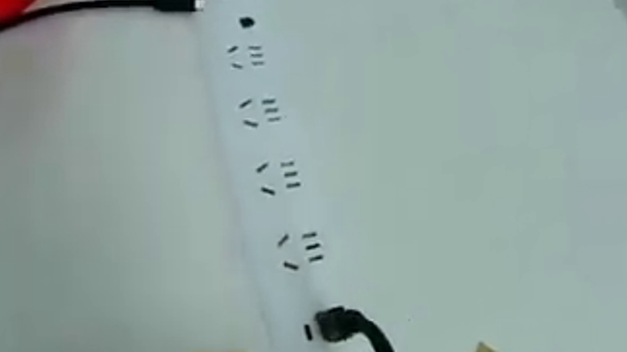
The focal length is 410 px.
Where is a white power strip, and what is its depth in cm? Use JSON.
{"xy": [258, 130], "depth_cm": 22.9}
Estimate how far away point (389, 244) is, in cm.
22.6
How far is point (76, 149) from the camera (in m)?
0.188
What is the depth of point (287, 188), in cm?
22.0
